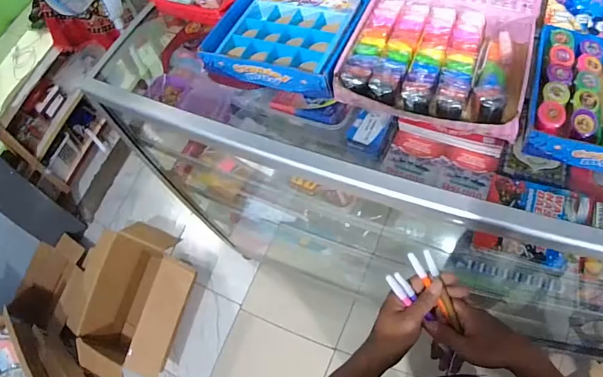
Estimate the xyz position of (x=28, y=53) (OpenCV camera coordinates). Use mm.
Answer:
(-1309, -537, 1613)

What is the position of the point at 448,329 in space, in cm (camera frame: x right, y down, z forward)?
(17.6, 18.4, 49.4)

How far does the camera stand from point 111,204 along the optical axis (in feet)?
6.452

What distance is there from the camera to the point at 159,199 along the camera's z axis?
1948 millimetres

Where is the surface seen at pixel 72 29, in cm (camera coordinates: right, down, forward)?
(-105.8, -63.9, 160.6)

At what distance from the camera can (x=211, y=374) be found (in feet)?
5.073

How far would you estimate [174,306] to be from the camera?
1.383 metres

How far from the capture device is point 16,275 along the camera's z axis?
153.7 centimetres

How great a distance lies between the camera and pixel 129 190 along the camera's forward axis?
195.0 centimetres

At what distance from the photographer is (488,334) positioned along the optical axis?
1.513 ft

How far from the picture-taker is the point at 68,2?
3.991 feet

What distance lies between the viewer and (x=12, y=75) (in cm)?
155.5
